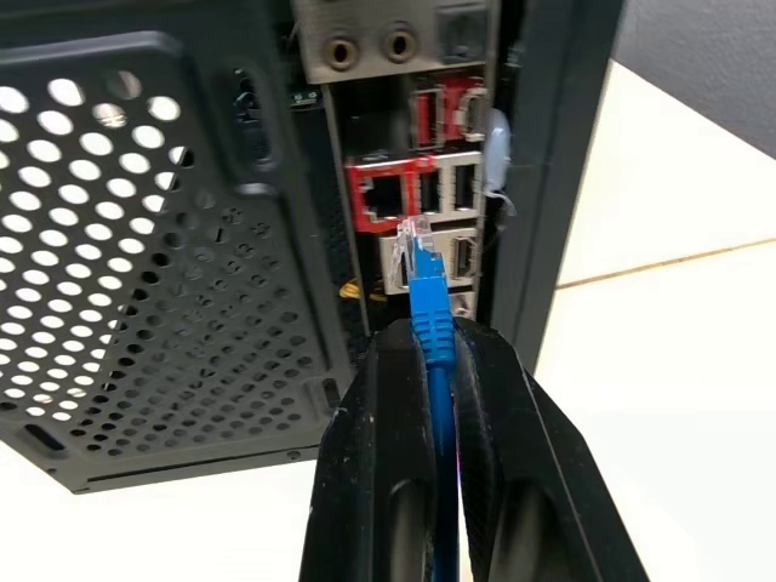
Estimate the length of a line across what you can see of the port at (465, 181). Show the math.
Physical size: about 1.2 cm
Opposite edges: (465, 165), (465, 209)
Size in the image = 209 - 165 = 44 px
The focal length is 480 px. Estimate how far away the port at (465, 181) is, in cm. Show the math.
Distance from the camera = focal length * physical size / size in the image = 480 * 1.2 / 44 = 13.1 cm
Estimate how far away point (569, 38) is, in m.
0.101
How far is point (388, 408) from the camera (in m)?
0.067
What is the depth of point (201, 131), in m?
0.102
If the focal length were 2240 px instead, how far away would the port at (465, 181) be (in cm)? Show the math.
Distance from the camera = focal length * physical size / size in the image = 2240 * 1.2 / 44 = 61.1 cm
